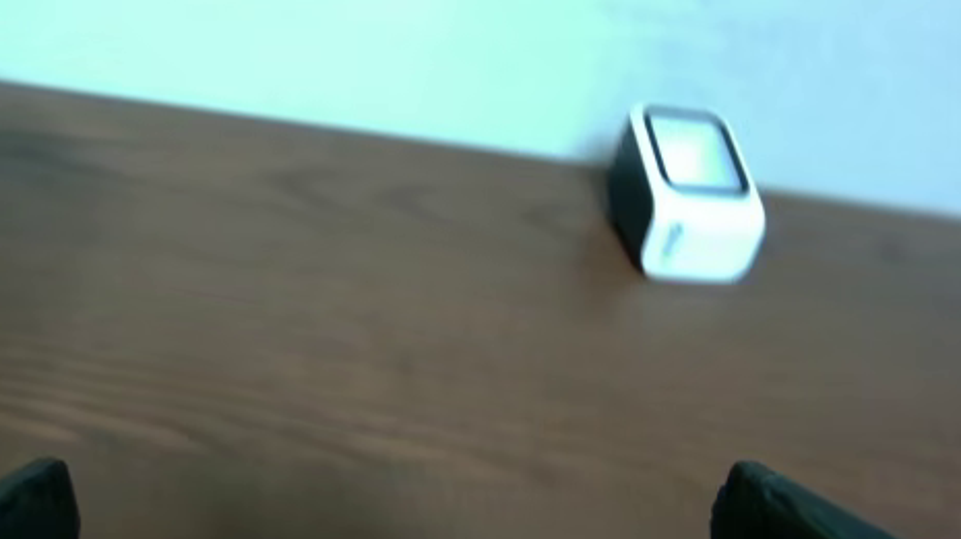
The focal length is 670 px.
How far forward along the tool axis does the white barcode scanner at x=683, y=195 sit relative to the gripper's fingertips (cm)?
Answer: 37.6cm
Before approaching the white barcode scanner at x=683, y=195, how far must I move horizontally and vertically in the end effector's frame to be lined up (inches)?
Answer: right by 8.2in, then down by 3.8in
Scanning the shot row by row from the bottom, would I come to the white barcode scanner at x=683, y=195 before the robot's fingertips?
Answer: no
